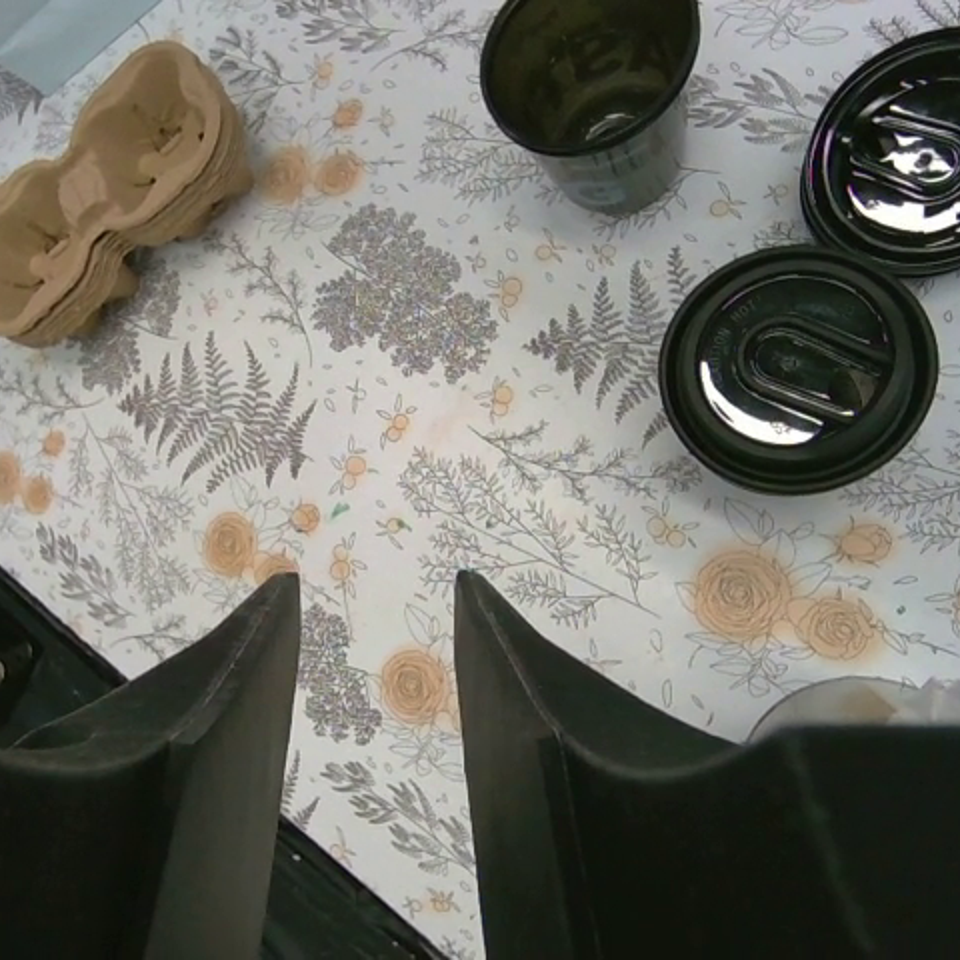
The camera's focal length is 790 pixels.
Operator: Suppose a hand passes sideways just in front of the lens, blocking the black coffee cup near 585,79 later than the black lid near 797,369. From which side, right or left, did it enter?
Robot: Right.
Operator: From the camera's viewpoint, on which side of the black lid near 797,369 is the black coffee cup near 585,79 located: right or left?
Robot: Left.
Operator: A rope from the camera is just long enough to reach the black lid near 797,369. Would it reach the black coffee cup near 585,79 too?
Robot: No.
